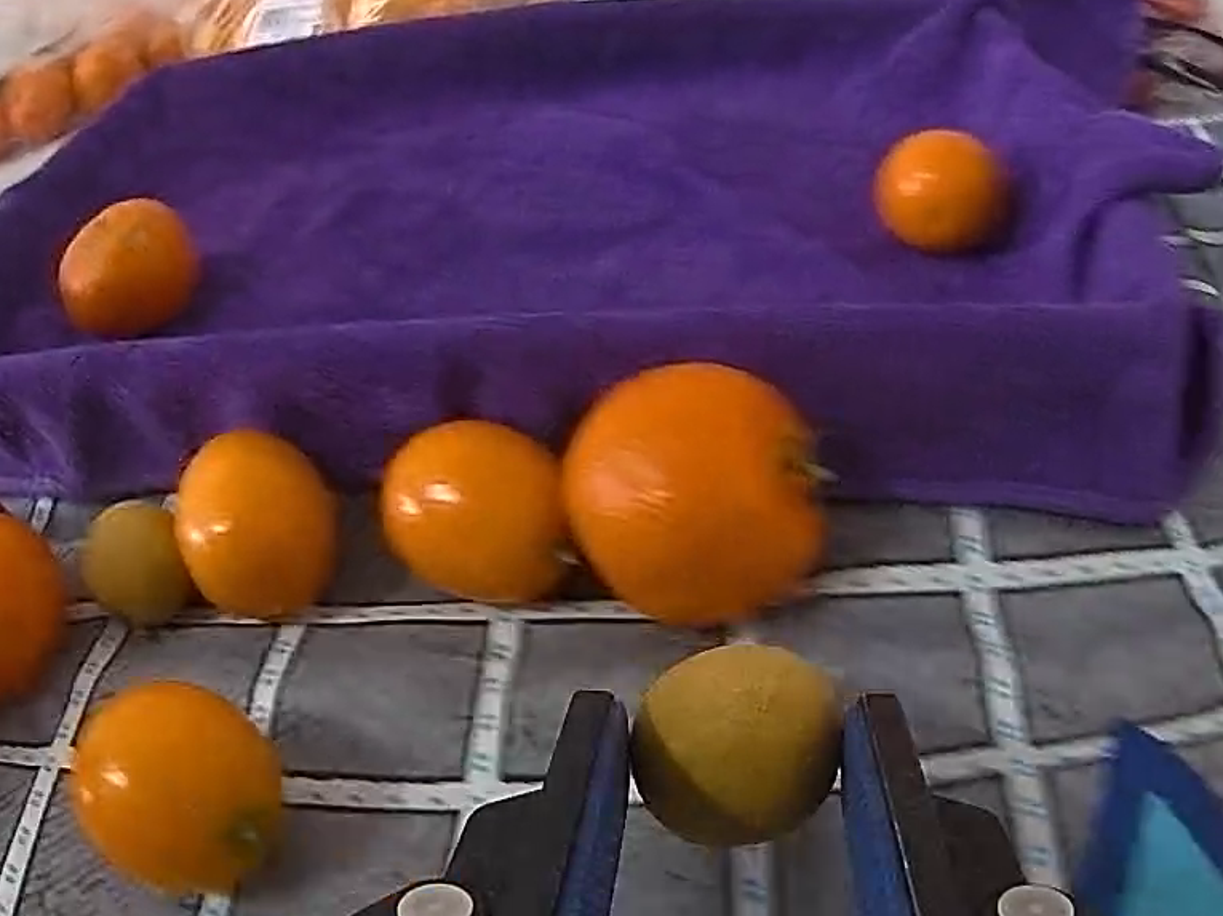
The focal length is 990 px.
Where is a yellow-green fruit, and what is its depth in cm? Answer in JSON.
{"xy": [737, 729], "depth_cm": 11.7}
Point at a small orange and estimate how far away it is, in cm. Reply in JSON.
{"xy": [170, 772], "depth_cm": 12.1}
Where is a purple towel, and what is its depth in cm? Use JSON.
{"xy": [497, 218], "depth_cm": 26.9}
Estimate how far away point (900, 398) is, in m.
0.173
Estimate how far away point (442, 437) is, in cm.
17.0
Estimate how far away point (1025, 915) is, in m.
0.076
